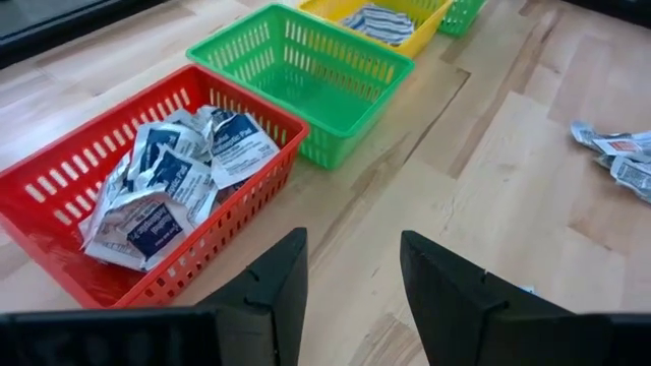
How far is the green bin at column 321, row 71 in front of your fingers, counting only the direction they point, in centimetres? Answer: The axial distance from the jaws to the green bin at column 321, row 71 is 24.5 cm.
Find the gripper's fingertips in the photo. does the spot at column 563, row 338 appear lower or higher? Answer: In the photo, the spot at column 563, row 338 appears lower than the gripper's fingertips.
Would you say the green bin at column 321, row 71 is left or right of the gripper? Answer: In the photo, the green bin at column 321, row 71 is found to the left of the gripper.
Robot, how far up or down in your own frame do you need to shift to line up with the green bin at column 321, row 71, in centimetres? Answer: Looking through the wrist camera, the vertical separation between the gripper's forward line and the green bin at column 321, row 71 is 5.1 cm up.
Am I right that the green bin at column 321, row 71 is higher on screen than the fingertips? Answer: Yes.
